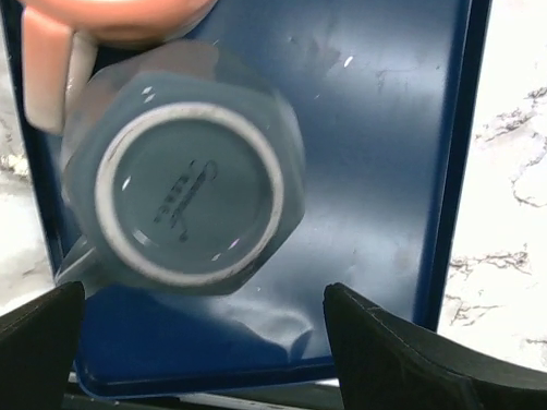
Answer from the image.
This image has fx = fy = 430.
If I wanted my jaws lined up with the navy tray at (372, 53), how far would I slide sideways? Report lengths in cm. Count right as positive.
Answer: 8.0
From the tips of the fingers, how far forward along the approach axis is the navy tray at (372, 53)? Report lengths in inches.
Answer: 4.7
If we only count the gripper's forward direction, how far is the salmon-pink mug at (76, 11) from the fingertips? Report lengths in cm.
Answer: 3.7
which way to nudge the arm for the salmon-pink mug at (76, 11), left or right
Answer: left
